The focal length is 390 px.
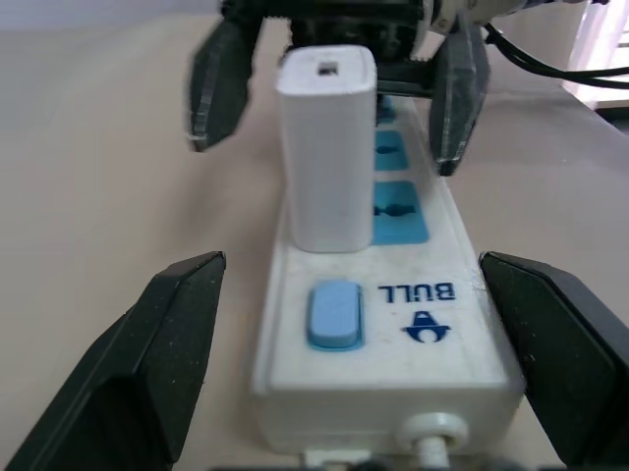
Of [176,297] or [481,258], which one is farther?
[481,258]

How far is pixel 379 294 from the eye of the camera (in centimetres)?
10.0

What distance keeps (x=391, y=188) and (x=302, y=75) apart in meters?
0.053

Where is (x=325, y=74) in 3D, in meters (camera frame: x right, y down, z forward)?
(0.003, -0.041, 0.096)

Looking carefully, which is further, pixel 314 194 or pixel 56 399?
pixel 314 194

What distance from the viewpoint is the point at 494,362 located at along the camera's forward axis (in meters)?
0.082

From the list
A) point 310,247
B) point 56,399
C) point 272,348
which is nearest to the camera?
point 56,399

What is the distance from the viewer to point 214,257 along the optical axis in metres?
0.100

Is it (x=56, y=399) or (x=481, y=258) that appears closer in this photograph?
(x=56, y=399)

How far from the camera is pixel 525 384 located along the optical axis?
79 mm

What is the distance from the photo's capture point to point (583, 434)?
0.064m

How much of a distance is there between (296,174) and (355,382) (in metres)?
0.052

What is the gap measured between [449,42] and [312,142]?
0.066 meters

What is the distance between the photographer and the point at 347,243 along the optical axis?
4.38 inches

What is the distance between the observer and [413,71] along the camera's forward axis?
0.465ft

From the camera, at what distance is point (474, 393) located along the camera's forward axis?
8.0 centimetres

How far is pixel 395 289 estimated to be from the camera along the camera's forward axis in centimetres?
10.1

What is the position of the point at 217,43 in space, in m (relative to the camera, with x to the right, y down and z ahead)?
(-0.032, -0.065, 0.128)

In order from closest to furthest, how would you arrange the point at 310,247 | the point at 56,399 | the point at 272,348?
the point at 56,399
the point at 272,348
the point at 310,247

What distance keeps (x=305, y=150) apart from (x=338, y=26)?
0.242 feet

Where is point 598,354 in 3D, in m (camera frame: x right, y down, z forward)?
(0.045, 0.019, 0.061)

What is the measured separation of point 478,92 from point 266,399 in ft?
0.323

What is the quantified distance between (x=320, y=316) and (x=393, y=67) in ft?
0.332
